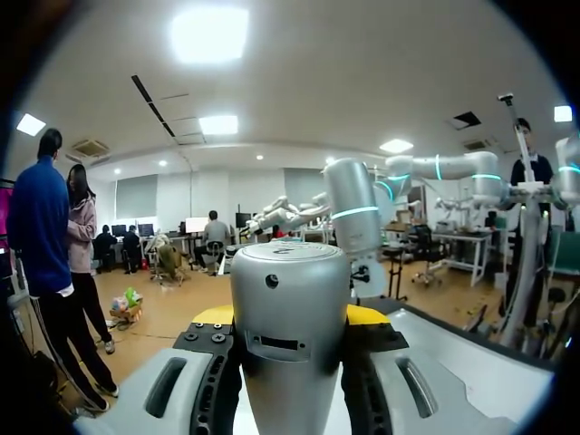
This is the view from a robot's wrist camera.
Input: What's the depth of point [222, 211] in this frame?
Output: roughly 4.42 meters
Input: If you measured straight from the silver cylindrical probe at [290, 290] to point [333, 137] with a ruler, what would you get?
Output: roughly 3.89 meters
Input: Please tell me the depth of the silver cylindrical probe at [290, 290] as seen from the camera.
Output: roughly 0.06 meters
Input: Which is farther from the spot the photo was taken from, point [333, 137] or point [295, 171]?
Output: point [295, 171]
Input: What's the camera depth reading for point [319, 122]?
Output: roughly 2.88 meters
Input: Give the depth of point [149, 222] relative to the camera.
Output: roughly 3.80 meters
